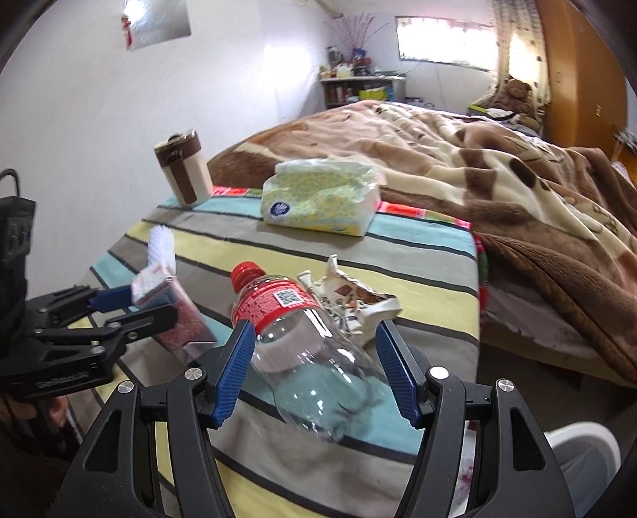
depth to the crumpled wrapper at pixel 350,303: 18.5 centimeters
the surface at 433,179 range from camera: 43.6 centimeters
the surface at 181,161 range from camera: 31.8 centimeters
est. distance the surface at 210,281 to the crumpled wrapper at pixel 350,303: 15.9 centimeters
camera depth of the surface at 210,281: 25.5 centimeters
